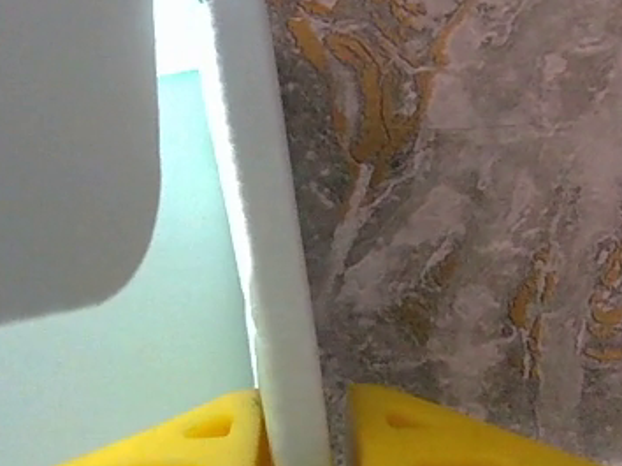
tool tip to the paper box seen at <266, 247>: 0.03 metres.
